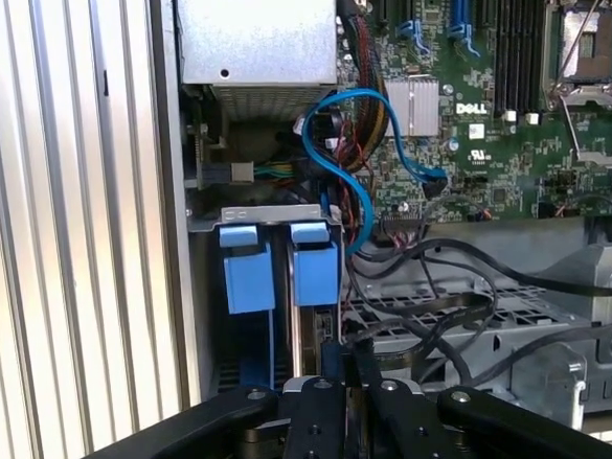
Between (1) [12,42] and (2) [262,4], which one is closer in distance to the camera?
(2) [262,4]

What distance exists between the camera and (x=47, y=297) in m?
0.308

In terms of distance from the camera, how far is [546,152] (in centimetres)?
34.9

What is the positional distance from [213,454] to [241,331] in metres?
0.218

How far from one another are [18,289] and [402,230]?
294 mm

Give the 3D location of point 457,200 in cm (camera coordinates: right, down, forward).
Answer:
(12.6, -2.4, 34.2)

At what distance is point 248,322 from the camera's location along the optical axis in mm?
306

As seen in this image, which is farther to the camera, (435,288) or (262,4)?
(435,288)

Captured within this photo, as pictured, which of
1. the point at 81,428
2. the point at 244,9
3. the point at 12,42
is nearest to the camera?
the point at 244,9

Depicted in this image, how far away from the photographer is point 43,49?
0.959 ft

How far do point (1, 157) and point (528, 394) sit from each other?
0.394 metres

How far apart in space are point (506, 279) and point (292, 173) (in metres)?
0.224

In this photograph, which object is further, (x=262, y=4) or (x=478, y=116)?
(x=478, y=116)

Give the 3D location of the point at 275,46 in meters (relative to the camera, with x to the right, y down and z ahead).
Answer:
(-0.012, -0.073, 0.164)

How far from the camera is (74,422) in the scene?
1.050 feet

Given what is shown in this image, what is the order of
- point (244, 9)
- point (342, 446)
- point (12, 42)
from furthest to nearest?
point (12, 42) > point (244, 9) > point (342, 446)

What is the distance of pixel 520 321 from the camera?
28.7 cm

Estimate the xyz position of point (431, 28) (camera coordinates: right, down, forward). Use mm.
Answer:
(97, -155, 316)

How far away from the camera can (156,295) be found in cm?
32.1

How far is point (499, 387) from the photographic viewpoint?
279 mm

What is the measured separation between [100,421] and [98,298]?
0.099 m

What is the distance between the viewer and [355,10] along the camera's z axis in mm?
239

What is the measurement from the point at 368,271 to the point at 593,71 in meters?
0.253
